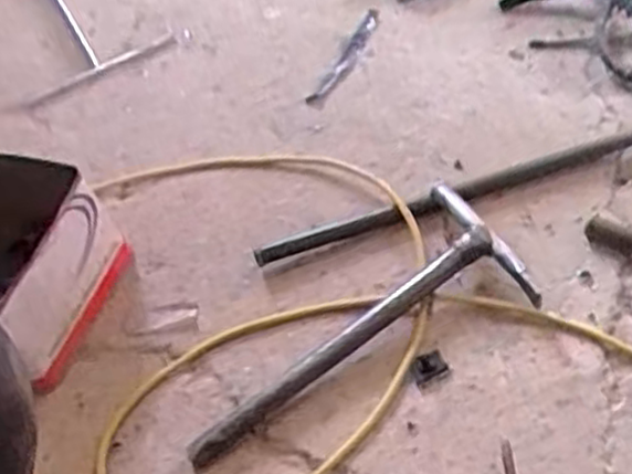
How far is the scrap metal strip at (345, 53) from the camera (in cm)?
93.5
